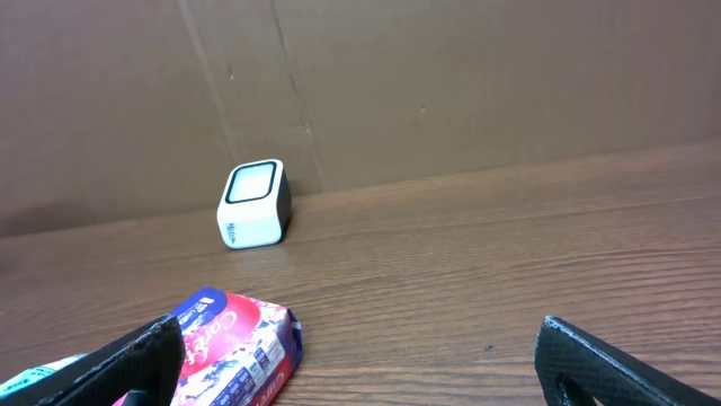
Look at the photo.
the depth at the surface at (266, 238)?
0.519 m

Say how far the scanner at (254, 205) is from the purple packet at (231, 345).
0.256 m

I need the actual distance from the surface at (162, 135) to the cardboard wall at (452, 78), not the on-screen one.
0.508 m

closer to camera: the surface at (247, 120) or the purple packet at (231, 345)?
the purple packet at (231, 345)

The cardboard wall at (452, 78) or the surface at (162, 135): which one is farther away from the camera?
the surface at (162, 135)

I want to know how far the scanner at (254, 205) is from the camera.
0.508 m

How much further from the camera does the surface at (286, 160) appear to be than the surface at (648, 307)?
0.343 m

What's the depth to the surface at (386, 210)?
0.549 m

